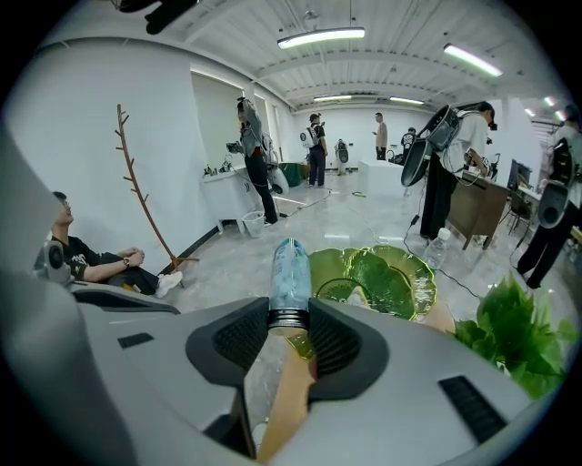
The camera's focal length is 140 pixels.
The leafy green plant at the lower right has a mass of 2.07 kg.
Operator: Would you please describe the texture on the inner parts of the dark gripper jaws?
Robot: The dark gripper jaws have a ridged texture with many fine lines.
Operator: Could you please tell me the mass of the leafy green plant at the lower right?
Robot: 2.07 kg
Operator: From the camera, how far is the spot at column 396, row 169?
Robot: The estimated depth of the spot at column 396, row 169 from the camera is 2.00 metres.
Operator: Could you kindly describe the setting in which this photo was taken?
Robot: It is a large, bright indoor room with white walls, strip ceiling lights and a shiny grey floor.
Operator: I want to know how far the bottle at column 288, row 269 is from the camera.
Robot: The distance from the camera to the bottle at column 288, row 269 is 0.12 metres.
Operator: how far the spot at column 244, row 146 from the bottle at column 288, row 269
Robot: distance from the spot at column 244, row 146 to the bottle at column 288, row 269 is roughly 1.64 metres
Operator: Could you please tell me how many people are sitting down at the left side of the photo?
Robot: There is one person sitting at the left side.
